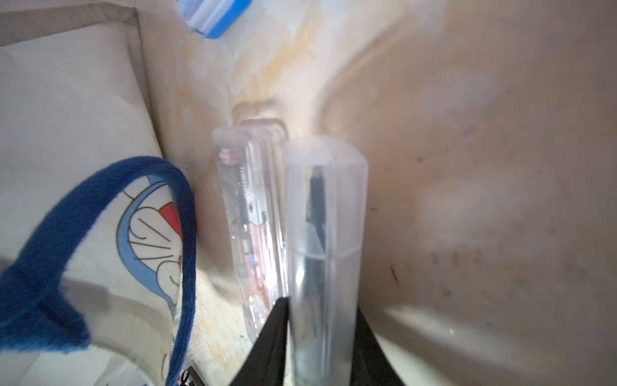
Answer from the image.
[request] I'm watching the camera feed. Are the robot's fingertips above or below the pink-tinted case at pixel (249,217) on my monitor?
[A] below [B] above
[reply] A
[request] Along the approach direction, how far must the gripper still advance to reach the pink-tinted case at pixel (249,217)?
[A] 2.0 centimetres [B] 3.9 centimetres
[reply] B
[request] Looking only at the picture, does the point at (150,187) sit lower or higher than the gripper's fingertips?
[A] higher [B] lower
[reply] A
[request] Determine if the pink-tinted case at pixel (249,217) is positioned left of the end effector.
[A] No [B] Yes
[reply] B
